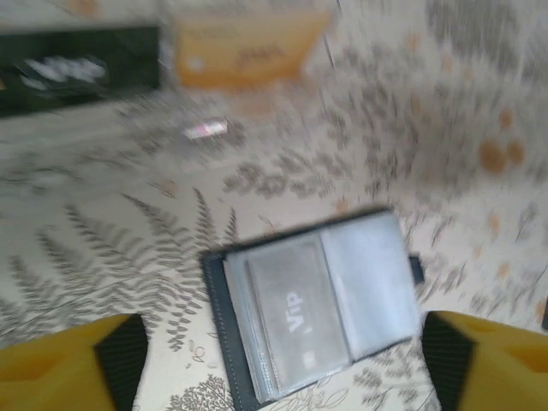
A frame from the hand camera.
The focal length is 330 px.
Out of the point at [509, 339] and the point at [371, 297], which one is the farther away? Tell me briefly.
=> The farther one is the point at [371, 297].
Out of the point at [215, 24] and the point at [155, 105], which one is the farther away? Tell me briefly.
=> The farther one is the point at [155, 105].
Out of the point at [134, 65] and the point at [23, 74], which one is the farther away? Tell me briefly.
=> The farther one is the point at [134, 65].
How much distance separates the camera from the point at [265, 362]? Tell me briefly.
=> Somewhere near 20.9 centimeters.
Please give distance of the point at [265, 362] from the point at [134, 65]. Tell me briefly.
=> Somewhere around 18.5 centimeters.
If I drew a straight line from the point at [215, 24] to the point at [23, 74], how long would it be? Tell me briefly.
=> Somewhere around 8.8 centimeters.
